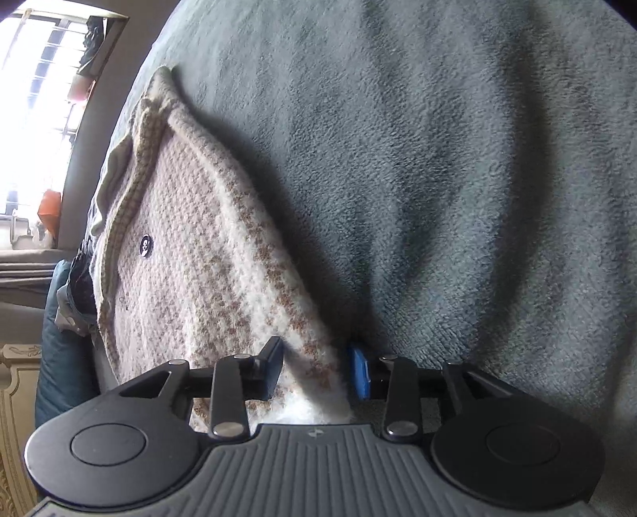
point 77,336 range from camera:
72 cm.
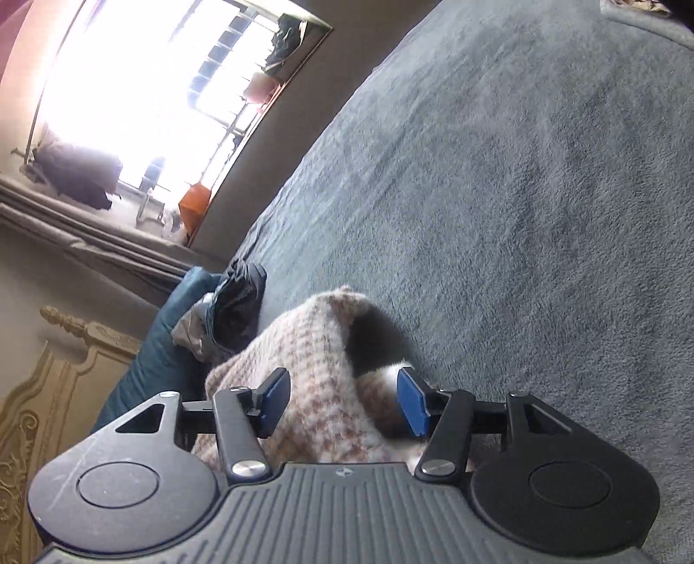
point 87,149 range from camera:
136 cm.
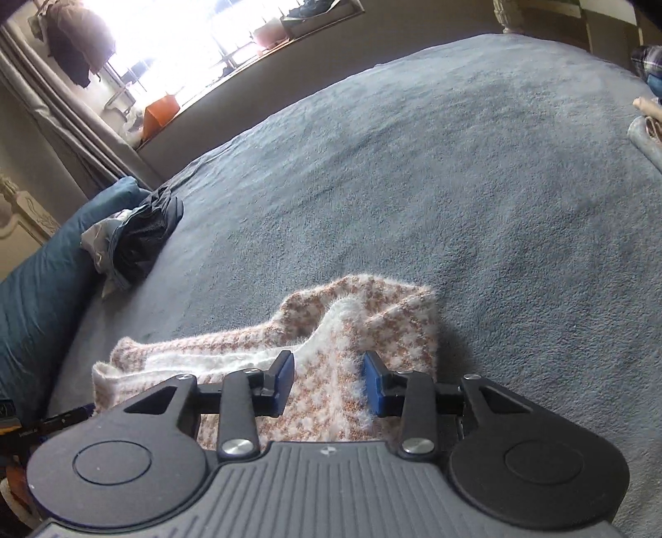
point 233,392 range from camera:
8 cm.
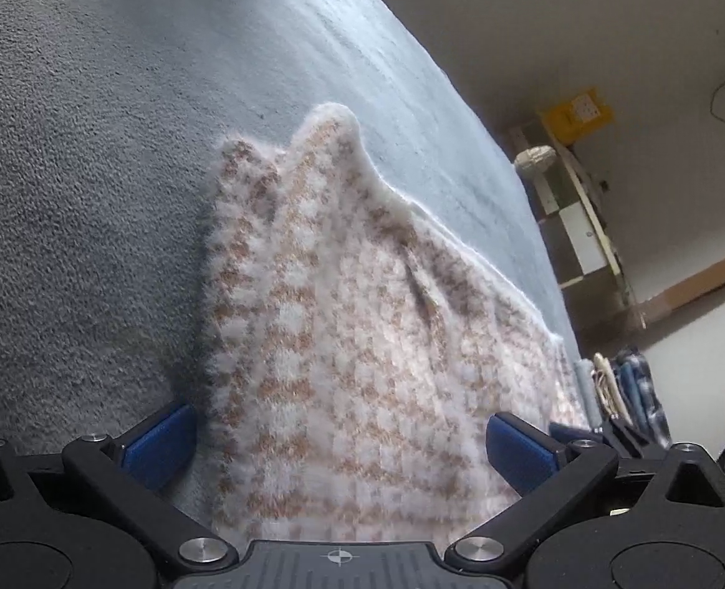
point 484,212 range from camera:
61 cm.
